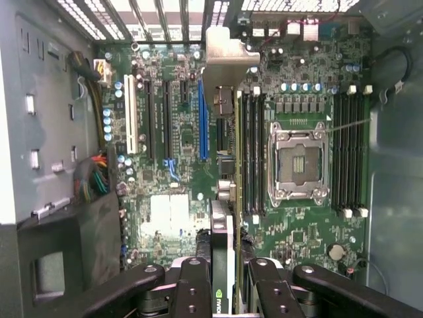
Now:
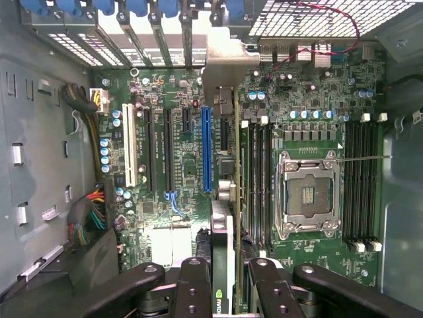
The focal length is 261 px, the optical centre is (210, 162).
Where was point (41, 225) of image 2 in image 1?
[51, 174]
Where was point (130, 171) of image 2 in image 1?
[131, 138]
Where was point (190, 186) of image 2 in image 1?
[187, 154]
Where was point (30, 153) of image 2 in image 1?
[41, 106]
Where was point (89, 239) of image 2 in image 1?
[93, 196]
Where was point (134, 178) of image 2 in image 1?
[135, 146]
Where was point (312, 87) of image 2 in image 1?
[302, 61]
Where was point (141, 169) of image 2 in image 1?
[141, 138]
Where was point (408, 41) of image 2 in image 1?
[388, 12]
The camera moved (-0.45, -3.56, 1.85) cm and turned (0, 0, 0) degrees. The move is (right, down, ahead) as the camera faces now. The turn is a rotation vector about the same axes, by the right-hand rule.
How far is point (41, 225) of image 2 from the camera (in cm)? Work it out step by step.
Match in image 1: (51, 174)
Lens distortion: small
Without the rotation = (51, 174) rotated by (0, 0, 0) degrees = (51, 174)
Shift in y = 174 - 225 = -51 px
Pixels from centre = 174 - 162 = 12 px
Depth = (focal length * move down - pixels from centre * move ahead) / shift = (261 * (-3.56) - 12 * 1.85) / (-51) = (-929.16 - 22.2) / (-51) = -951.36 / (-51) = 18.7 cm
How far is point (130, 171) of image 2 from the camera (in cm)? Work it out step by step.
Match in image 1: (131, 138)
Lens distortion: small
Without the rotation = (131, 138) rotated by (0, 0, 0) degrees = (131, 138)
Shift in y = 138 - 171 = -33 px
Pixels from centre = 138 - 162 = -24 px
Depth = (focal length * move down - pixels from centre * move ahead) / shift = (261 * (-3.56) - (-24) * 1.85) / (-33) = (-929.16 - (-44.4)) / (-33) = -884.76 / (-33) = 26.8 cm
